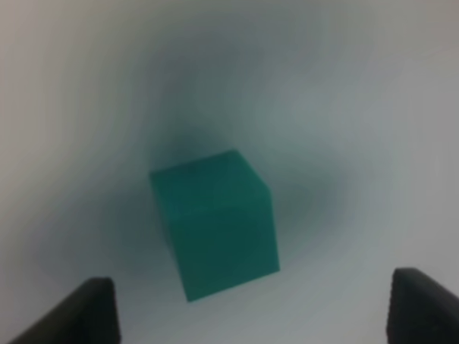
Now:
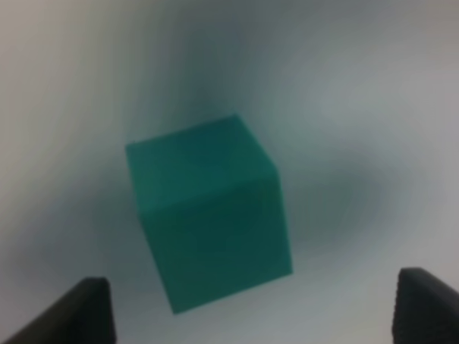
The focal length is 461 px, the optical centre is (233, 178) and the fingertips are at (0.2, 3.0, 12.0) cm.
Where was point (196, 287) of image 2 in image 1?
[204, 278]
